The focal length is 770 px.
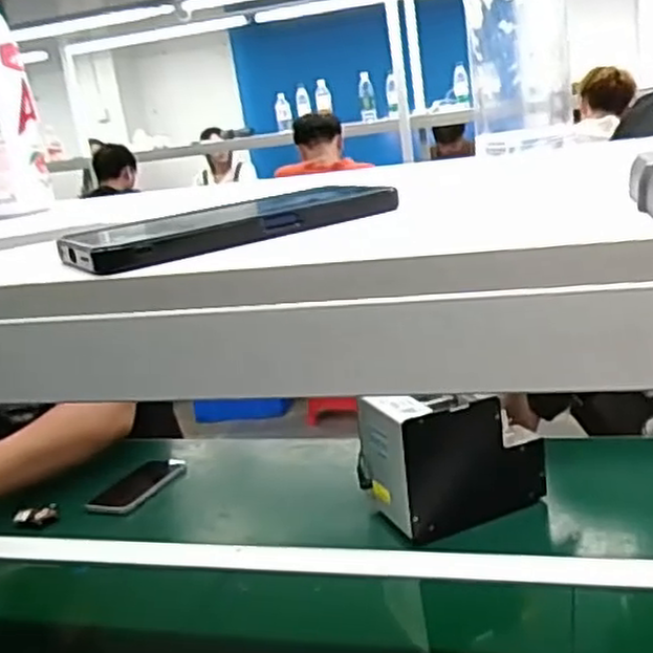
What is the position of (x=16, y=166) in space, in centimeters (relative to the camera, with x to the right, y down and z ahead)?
(-27.0, -14.0, 67.7)

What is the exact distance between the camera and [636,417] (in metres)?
1.17

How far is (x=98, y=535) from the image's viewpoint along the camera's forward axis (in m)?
0.98

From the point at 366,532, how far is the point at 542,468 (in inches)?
8.64

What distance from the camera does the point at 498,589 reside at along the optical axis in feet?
2.85

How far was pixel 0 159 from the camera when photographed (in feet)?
2.21

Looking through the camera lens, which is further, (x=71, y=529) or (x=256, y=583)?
(x=71, y=529)

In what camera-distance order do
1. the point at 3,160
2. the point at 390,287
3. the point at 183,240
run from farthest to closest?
the point at 3,160, the point at 183,240, the point at 390,287

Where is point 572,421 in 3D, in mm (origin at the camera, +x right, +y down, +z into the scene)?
(393, 152, 1221)

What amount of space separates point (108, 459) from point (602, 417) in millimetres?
735

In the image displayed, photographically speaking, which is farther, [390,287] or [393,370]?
[393,370]

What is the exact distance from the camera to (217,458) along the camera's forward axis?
1100 mm

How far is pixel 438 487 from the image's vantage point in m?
0.83

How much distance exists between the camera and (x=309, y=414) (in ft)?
8.98

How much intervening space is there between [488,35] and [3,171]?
7.684 ft

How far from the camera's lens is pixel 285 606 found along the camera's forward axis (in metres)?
0.83

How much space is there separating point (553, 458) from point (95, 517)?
57.0cm

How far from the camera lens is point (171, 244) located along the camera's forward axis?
0.34m

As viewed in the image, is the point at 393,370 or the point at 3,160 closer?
the point at 3,160

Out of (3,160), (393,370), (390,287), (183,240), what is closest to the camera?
(390,287)

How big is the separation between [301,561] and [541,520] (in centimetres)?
27.0

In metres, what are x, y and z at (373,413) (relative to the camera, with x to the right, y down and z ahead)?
(0.051, 0.093, 0.833)

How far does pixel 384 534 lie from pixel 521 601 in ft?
0.56
